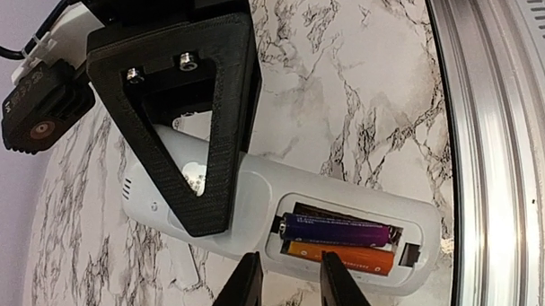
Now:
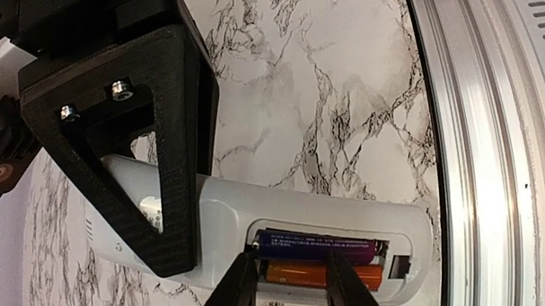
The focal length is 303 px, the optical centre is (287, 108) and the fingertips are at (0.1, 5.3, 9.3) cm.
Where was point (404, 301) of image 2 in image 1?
[411, 290]
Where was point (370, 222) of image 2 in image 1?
[387, 208]
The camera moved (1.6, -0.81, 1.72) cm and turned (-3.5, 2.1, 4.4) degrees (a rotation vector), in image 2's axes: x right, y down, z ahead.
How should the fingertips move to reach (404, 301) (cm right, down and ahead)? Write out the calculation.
In image 1: (411, 290)
Lens distortion: large, but it has little effect on this depth
Corrected for the turn = (411, 290) rotated by (3.5, -2.1, -4.4) degrees = (407, 254)
Parallax in y = 254 − 301 = -47 px
Pixels from centre = 254 − 108 = 146 px
Depth = (focal length × move down − pixels from centre × move ahead) ÷ parallax = (303 × (-0.81) − 146 × 1.72) ÷ (-47) = (-245.43 − 251.12) ÷ (-47) = -496.55 ÷ (-47) = 10.6 cm
Right of the camera ≈ 5.0 cm
Down from the camera ≈ 8.3 cm
From the fingertips = (right, down, depth) − fingertips = (5.0, 8.3, 10.6) − (0.1, 5.3, 9.3) = (4.9, 3.0, 1.3) cm
Between the fingers? no
